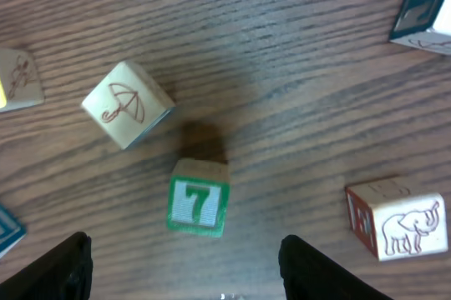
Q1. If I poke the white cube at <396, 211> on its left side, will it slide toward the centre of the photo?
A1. No.

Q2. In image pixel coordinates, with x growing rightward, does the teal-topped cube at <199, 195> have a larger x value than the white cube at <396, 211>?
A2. No.

